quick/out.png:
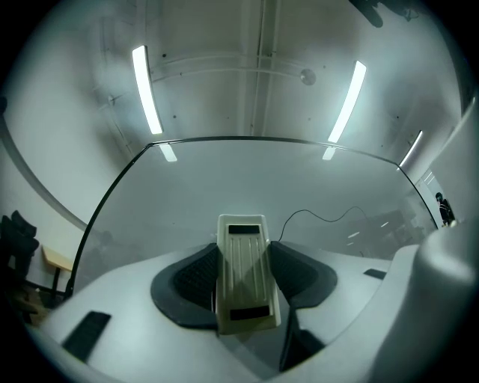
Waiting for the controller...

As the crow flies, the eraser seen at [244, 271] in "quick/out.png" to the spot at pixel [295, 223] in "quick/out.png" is 4in.
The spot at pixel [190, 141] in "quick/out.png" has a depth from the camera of 13in.
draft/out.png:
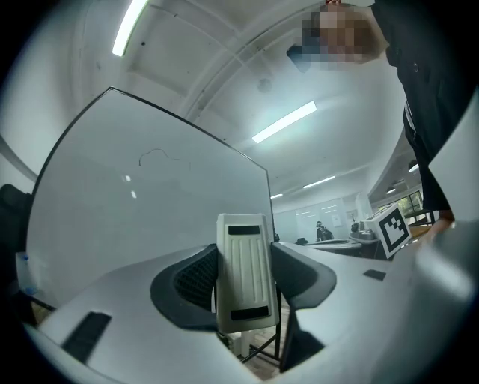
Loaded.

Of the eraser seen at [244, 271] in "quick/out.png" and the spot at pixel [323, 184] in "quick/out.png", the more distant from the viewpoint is the spot at pixel [323, 184] in "quick/out.png".
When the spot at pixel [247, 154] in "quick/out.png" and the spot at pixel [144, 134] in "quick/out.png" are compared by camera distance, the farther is the spot at pixel [144, 134] in "quick/out.png".
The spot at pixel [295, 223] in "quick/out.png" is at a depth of 6in.
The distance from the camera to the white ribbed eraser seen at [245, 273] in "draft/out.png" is 3in.
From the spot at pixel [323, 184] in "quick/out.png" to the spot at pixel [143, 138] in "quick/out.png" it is 117in.
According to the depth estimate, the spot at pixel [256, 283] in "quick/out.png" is 3in from the camera.
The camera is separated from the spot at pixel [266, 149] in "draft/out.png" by 137in.
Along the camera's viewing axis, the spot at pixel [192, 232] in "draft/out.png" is 16in out.
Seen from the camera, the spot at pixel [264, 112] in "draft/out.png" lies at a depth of 92in.
